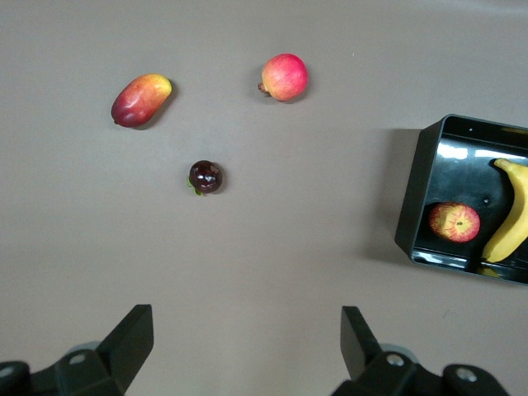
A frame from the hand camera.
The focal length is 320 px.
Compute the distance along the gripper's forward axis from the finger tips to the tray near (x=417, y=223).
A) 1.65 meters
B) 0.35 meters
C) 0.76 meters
B

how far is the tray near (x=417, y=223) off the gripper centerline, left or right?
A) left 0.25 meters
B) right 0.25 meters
B

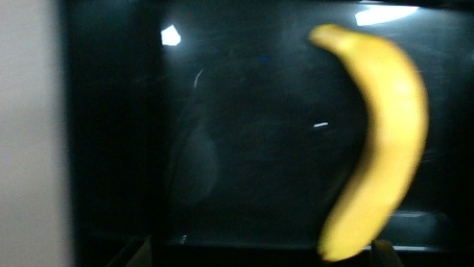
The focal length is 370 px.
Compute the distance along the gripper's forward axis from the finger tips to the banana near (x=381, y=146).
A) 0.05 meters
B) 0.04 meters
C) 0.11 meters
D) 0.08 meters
C

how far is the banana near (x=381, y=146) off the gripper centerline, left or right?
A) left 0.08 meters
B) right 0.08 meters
B

